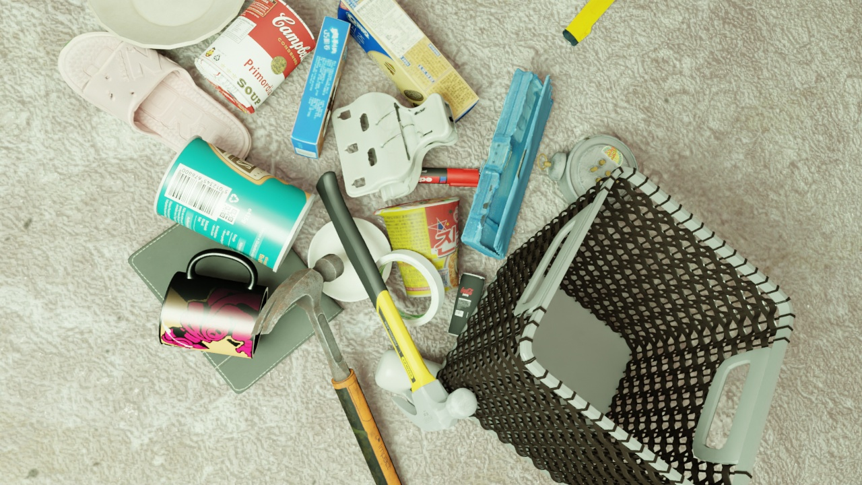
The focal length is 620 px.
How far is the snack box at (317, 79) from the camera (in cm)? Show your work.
Edges: (338, 18), (302, 156)
True size ≈ 17.1 cm
Size in the image = √((338 − 302)² + (156 − 18)²) = 143 px
Depth = focal length × true size / size in the image = 620 × 17.1 / 143 = 74.1 cm
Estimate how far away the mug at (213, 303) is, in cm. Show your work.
Edges: (223, 249), (204, 352)
True size ≈ 11.6 cm
Size in the image = √((223 − 204)² + (352 − 249)²) = 105 px
Depth = focal length × true size / size in the image = 620 × 11.6 / 105 = 68.5 cm
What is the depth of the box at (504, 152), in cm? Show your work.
Edges: (536, 74), (481, 253)
True size ≈ 23.6 cm
Size in the image = √((536 − 481)² + (253 − 74)²) = 187 px
Depth = focal length × true size / size in the image = 620 × 23.6 / 187 = 78.2 cm
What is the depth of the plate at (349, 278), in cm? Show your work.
Edges: (307, 264), (390, 264)
True size ≈ 10.4 cm
Size in the image = 390 − 307 = 83 px
Depth = focal length × true size / size in the image = 620 × 10.4 / 83 = 77.7 cm
